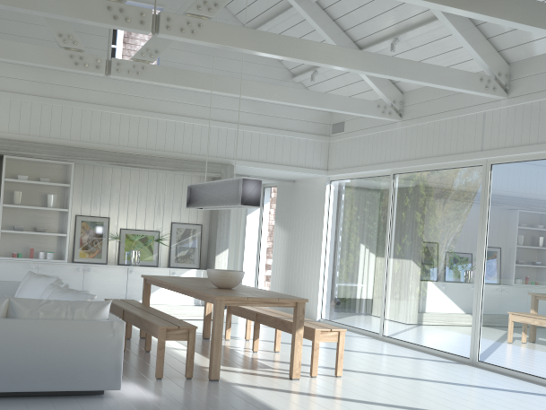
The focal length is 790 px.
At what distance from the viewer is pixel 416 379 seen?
25.5 feet

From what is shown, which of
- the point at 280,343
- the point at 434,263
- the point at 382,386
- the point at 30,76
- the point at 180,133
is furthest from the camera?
the point at 180,133

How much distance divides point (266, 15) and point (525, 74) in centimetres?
454

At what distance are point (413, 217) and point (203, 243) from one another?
12.1 ft

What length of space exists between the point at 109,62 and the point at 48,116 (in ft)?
7.62

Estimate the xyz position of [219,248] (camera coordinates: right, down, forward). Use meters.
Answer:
(-0.82, 0.67, 12.27)

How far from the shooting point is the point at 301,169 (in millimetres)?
12884

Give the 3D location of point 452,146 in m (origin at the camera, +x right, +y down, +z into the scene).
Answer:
(2.24, -0.73, 9.77)

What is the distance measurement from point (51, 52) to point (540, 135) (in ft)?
18.1

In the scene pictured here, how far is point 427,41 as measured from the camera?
9.60 metres

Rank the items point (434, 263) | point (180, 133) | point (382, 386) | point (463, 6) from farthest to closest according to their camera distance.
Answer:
point (180, 133) > point (434, 263) > point (382, 386) > point (463, 6)

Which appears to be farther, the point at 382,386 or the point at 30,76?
the point at 30,76

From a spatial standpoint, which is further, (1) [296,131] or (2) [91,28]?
(1) [296,131]

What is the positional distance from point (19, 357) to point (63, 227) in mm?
6321

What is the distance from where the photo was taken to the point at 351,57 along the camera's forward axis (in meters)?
8.08

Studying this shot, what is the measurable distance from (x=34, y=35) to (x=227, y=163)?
10.7ft

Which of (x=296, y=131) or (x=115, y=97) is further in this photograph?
(x=296, y=131)

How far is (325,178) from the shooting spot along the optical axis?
43.0 ft

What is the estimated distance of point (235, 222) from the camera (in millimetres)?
13841

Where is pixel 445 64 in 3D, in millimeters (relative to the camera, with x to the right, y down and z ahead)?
(2131, -1739, 9728)

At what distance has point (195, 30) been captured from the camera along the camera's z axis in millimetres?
7465

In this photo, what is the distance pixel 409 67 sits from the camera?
8.34 m

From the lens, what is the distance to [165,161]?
12.0 m
